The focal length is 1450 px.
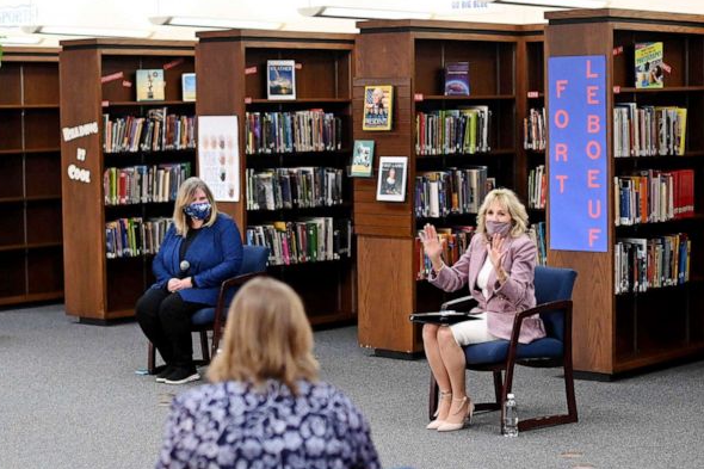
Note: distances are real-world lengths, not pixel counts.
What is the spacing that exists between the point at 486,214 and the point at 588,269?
1.34 metres

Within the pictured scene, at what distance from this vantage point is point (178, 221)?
9164 millimetres

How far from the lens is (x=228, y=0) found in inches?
532

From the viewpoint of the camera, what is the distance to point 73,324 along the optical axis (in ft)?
38.3

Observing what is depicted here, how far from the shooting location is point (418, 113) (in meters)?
9.69

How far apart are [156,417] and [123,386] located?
3.23ft

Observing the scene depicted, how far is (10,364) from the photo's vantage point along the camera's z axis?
32.3ft

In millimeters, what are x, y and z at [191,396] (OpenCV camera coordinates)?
(-395, 400, 3587)

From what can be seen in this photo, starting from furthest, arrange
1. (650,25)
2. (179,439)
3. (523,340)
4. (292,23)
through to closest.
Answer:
(292,23) > (650,25) > (523,340) > (179,439)

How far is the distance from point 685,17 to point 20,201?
6255 millimetres

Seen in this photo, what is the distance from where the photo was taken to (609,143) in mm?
8572

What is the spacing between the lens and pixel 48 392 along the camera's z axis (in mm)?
8832

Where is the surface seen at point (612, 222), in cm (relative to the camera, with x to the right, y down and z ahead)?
(156, -7, 867)

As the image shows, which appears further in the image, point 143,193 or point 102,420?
point 143,193

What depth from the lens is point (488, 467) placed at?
22.4 ft

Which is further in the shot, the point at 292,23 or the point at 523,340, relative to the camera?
the point at 292,23

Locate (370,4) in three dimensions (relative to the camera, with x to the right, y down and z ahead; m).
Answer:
(0.16, -1.96, 12.34)

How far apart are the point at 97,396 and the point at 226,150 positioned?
2.47 meters

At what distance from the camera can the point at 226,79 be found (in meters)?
10.5

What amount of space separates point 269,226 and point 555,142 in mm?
2801

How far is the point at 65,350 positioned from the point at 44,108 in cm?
318

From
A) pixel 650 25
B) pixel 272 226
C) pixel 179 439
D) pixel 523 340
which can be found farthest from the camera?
pixel 272 226

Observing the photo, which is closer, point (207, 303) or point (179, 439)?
point (179, 439)
